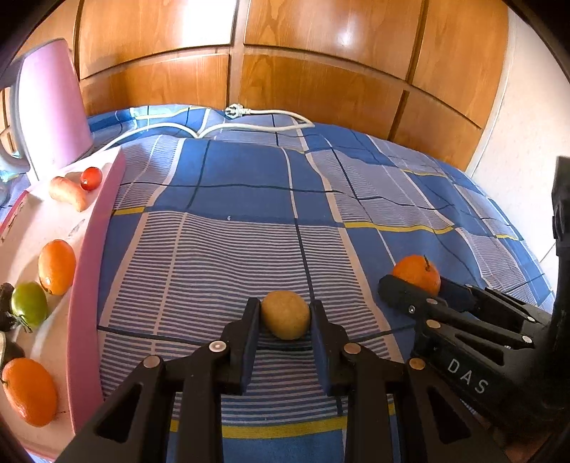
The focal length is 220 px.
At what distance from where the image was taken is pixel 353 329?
122 millimetres

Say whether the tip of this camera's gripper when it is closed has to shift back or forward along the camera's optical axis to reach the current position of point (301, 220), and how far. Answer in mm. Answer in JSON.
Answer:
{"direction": "forward", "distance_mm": 59}

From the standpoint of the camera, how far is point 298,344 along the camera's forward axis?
0.113m

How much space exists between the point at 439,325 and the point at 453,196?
1.203ft

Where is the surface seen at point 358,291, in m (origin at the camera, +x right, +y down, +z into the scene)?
(0.052, 0.030, 0.144)

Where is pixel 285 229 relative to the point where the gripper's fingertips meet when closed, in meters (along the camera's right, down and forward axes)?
(0.002, -0.050, 0.047)

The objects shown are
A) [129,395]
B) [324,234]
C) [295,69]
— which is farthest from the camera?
[295,69]

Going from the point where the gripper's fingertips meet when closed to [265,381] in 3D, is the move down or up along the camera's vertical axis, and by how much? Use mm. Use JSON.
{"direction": "down", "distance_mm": 32}

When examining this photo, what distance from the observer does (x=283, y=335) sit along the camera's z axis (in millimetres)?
108

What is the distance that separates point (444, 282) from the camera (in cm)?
12.9

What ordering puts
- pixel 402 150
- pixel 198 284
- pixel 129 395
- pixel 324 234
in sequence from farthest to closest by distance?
1. pixel 402 150
2. pixel 324 234
3. pixel 198 284
4. pixel 129 395

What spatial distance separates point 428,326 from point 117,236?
210mm

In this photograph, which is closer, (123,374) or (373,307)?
(123,374)

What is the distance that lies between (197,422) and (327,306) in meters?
0.105

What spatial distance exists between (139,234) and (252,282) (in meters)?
0.101

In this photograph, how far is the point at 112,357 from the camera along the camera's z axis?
0.082 meters

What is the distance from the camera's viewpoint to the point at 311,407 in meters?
0.087

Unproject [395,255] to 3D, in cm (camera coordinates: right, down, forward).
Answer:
(10.0, 0.6, 17.7)

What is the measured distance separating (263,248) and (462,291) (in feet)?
0.498

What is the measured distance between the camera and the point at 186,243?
15.0cm

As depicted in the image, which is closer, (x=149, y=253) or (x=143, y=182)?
(x=149, y=253)

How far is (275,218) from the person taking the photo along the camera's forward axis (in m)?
0.186

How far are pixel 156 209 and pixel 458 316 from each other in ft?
0.743

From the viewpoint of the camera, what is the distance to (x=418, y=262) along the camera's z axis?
0.128 metres

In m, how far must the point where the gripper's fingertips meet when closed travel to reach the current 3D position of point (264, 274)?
0.025

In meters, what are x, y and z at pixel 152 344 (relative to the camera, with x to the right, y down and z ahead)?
(-0.071, 0.053, 0.096)

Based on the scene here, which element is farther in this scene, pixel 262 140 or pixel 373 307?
pixel 262 140
